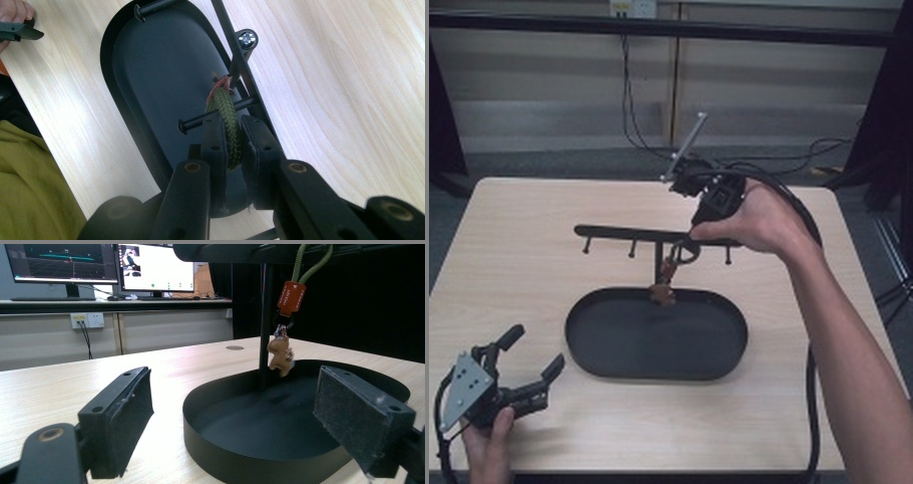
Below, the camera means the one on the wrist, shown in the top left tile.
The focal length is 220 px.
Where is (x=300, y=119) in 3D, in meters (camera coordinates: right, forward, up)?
(0.120, 0.297, 0.000)

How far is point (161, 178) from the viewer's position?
303 millimetres

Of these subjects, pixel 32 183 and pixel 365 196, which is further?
pixel 32 183

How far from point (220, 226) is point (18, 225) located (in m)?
0.31

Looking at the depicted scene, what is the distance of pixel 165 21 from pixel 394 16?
0.30 metres

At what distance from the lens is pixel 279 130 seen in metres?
0.30

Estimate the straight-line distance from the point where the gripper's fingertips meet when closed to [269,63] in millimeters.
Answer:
212

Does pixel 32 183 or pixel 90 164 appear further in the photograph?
pixel 32 183

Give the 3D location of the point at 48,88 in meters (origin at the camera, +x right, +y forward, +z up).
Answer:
(-0.233, 0.307, 0.045)

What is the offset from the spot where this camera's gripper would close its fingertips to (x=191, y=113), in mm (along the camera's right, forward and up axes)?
(-38, 188, 15)

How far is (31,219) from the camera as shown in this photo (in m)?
0.34

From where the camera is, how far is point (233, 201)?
29.8 cm

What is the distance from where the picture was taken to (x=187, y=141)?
30.2 centimetres

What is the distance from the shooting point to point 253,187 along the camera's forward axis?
8.0cm

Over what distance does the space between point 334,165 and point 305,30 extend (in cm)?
18.8

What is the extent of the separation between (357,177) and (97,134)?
0.37m

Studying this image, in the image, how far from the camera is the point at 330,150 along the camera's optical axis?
0.973 feet

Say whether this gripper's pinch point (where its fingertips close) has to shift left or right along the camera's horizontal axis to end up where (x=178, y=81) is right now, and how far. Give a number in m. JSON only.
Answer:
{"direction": "left", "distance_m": 0.056}

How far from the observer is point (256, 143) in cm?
8.0

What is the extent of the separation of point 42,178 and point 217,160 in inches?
15.64

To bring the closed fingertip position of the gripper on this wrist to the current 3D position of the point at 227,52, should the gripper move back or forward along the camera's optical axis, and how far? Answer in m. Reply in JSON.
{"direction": "forward", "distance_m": 0.179}

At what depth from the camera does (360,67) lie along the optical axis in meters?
0.29

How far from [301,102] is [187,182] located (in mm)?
269

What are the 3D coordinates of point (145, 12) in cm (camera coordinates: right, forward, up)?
(-9.0, 29.0, 14.4)

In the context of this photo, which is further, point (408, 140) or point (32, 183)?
point (32, 183)
